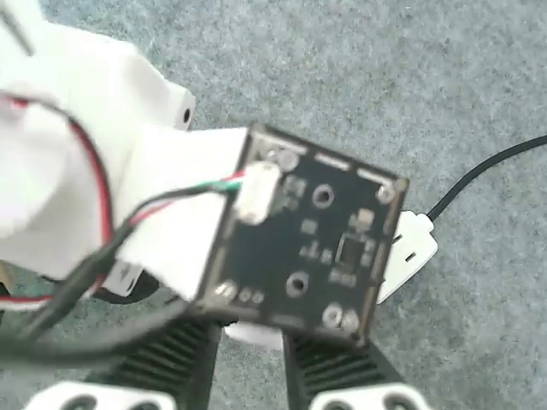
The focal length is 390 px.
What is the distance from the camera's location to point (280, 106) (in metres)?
0.228

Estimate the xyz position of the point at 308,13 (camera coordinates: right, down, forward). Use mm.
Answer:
(25, -117, 242)

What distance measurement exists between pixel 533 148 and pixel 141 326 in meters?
0.255

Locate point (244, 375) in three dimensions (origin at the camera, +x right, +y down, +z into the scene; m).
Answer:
(-0.013, 0.095, 0.212)

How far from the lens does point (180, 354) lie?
0.088m

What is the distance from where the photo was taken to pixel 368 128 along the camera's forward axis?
23.4 cm

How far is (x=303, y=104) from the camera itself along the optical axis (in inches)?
9.08

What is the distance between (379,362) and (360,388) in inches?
0.41

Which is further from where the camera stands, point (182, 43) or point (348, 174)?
point (182, 43)

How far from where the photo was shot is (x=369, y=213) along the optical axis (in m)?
0.092

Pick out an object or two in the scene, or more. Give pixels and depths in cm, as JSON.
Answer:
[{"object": "circuit board", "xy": [308, 240], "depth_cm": 9.0}]

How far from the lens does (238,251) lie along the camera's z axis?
8.9 cm

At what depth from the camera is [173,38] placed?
8.87 inches

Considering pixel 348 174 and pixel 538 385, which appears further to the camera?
pixel 538 385

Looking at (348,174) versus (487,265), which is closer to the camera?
(348,174)

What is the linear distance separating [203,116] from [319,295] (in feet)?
0.509

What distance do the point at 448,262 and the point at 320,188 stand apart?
173 mm

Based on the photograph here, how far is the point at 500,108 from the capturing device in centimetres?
24.4
